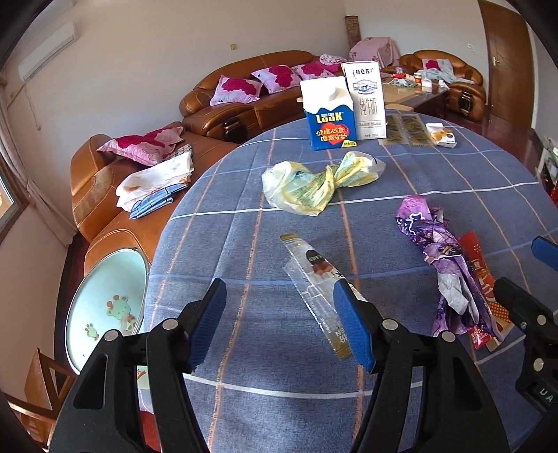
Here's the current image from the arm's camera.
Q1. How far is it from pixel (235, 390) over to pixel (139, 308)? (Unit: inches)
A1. ~13.9 in

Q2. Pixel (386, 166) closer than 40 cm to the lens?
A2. yep

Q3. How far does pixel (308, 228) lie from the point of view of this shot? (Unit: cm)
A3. ~20.9 cm

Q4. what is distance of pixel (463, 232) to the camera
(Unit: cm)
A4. ~15.2 cm

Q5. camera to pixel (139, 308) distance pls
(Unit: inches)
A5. ~13.6 in

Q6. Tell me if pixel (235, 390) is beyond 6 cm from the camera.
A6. yep

